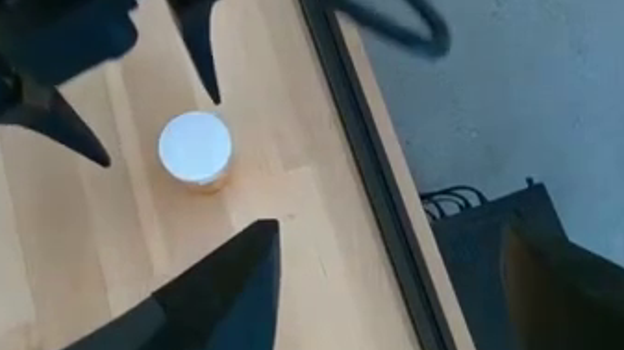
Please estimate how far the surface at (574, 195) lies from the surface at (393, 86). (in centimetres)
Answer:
Roughly 50.2 cm.
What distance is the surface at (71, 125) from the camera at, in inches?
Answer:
Roughly 12.7 in.
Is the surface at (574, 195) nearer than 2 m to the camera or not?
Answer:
Yes.
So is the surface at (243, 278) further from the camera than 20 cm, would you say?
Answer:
No.
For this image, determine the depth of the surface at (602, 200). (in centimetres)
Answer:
Roughly 140.1 cm.
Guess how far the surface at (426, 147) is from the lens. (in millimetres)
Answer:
Roughly 1393 mm.
